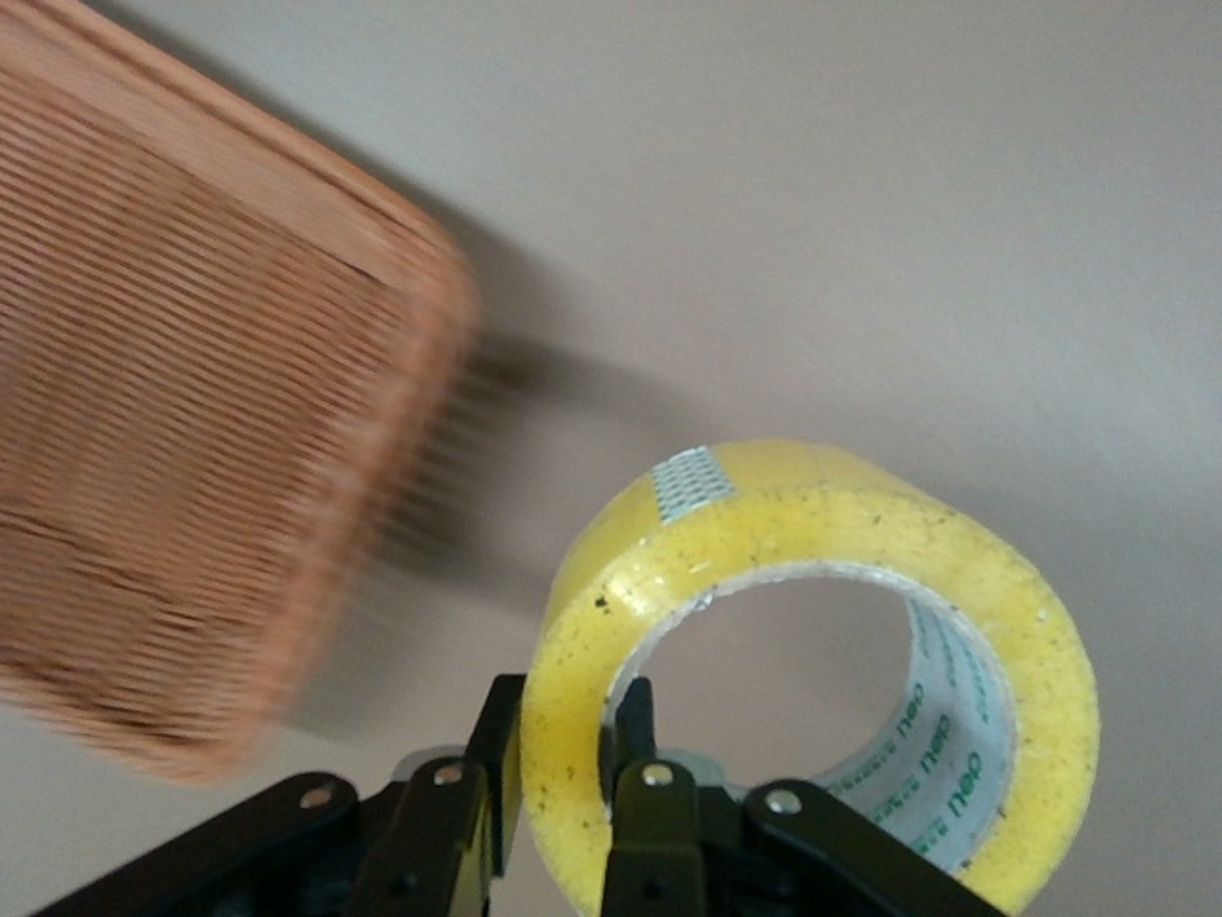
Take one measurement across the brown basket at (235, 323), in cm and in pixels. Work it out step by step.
Physical size ≈ 23.7 cm
Edge pixels: (237, 98), (237, 761)
Size in pixels = 761 - 98 = 663 px
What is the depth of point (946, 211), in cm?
27.9
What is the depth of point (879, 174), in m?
0.278
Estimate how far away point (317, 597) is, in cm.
26.4
